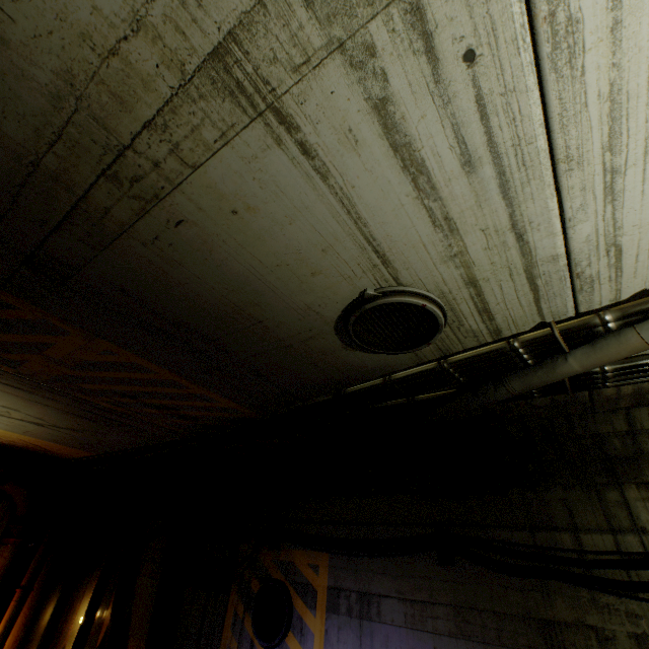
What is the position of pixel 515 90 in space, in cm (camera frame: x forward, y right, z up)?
(136, 80, 98)

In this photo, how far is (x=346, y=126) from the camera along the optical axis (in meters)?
1.53

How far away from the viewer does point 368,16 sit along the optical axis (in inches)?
47.8

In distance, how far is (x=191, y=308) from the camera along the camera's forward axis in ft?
9.17

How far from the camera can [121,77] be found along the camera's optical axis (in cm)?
144

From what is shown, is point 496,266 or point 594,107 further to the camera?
point 496,266

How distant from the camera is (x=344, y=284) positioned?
2396mm

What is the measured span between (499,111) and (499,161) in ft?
0.79

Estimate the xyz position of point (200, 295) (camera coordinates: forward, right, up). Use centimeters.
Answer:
(264, -101, 24)

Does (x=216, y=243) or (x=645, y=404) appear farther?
(x=645, y=404)

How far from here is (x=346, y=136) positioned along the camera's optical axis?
156 cm

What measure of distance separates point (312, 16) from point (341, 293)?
1569mm

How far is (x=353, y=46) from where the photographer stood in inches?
50.7

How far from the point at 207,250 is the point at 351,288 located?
105cm

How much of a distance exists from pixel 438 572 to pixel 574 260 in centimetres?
422

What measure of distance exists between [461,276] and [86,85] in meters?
2.29

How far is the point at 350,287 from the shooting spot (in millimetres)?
2418

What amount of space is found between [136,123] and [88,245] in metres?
1.10

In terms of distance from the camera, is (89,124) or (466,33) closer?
(466,33)

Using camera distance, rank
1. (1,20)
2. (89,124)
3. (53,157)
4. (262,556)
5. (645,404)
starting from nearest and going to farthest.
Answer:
(1,20) → (89,124) → (53,157) → (645,404) → (262,556)

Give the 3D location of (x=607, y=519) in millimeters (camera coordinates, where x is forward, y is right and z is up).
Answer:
(3580, 3127, -2154)

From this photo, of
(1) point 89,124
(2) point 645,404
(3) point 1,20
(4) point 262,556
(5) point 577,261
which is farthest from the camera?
(4) point 262,556

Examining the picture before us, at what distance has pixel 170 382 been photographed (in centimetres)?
411
